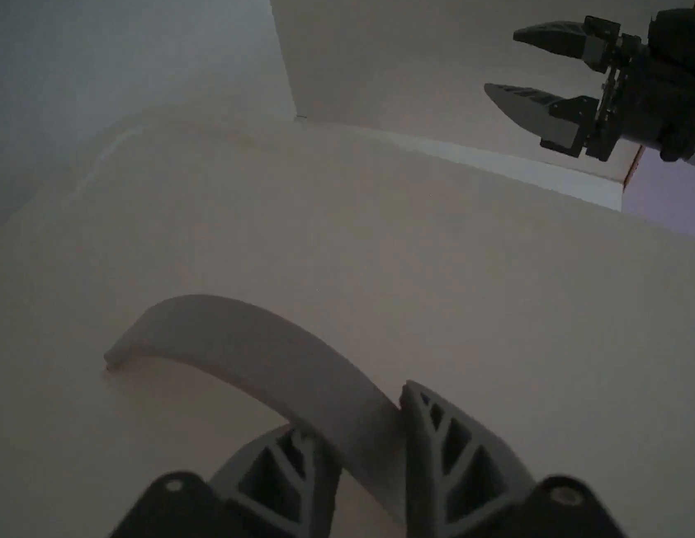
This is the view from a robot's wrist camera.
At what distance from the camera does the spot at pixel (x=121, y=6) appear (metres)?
It's about 0.363 metres away.
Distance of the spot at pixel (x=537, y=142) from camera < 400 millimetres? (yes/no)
no
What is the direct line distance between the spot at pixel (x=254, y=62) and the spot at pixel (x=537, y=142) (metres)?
Roughly 0.413 metres.
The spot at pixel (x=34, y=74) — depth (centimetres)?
Depth: 31.1 centimetres.
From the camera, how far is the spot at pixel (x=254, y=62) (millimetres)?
I'd estimate 565 millimetres.
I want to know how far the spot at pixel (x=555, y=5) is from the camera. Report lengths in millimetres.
Around 401 millimetres.
